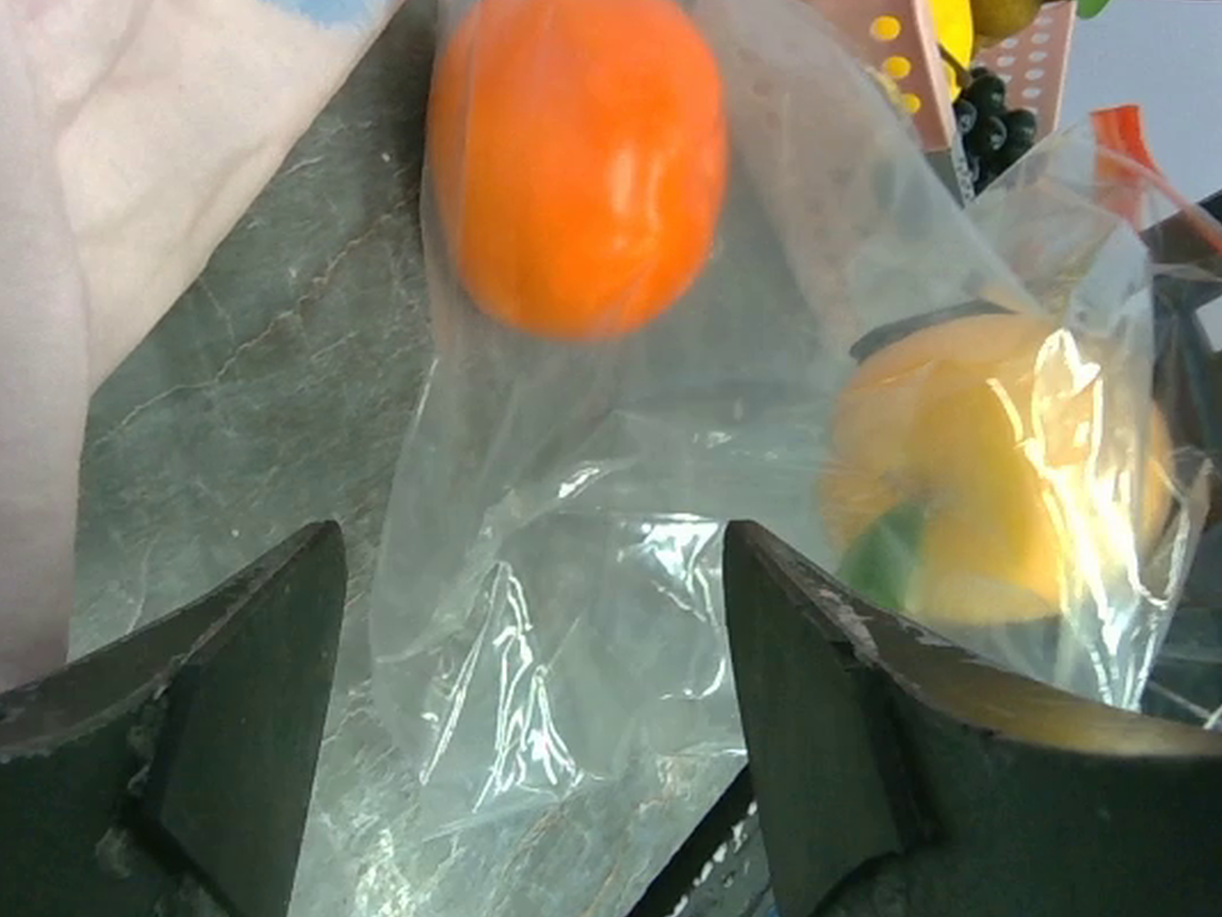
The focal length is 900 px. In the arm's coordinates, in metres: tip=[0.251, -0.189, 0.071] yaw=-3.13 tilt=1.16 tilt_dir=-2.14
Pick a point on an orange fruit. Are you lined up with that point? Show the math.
Orange fruit: at (578, 127)
Where the gripper would land if lowered straight down: (290, 515)
Error right in the image ≈ 0.038 m
Error up in the image ≈ 0.082 m
Image right, in the arm's axes = (cos(yaw), sin(yaw)) = (cos(-3.13), sin(-3.13)) = (-1.000, -0.012)
Image up, in the arm's axes = (-sin(yaw), cos(yaw)) = (0.012, -1.000)
Move = error right · image right + error up · image up = 0.038 · (-1.000, -0.012) + 0.082 · (0.012, -1.000) = (-0.037, -0.082) m
Target = tip + move = (0.251, -0.189) + (-0.037, -0.082) = (0.214, -0.271) m
Distance to move = √((-0.037)² + (-0.082)²) = 0.090 m
Lined up (within 0.02 m)? 0.090 ≥ 0.02, so no
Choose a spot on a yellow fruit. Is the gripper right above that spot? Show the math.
Yellow fruit: at (1012, 549)
Where the gripper would land if lowered straight down: (290, 515)
Error right in the image ≈ 0.100 m
Error up in the image ≈ -0.009 m
Image right, in the arm's axes = (cos(yaw), sin(yaw)) = (cos(-3.13), sin(-3.13)) = (-1.000, -0.012)
Image up, in the arm's axes = (-sin(yaw), cos(yaw)) = (0.012, -1.000)
Move = error right · image right + error up · image up = 0.100 · (-1.000, -0.012) + (-0.009) · (0.012, -1.000) = (-0.100, 0.008) m
Target = tip + move = (0.251, -0.189) + (-0.100, 0.008) = (0.151, -0.181) m
Distance to move = √((-0.100)² + 0.008²) = 0.100 m
Lined up (within 0.02 m)? 0.100 ≥ 0.02, so no
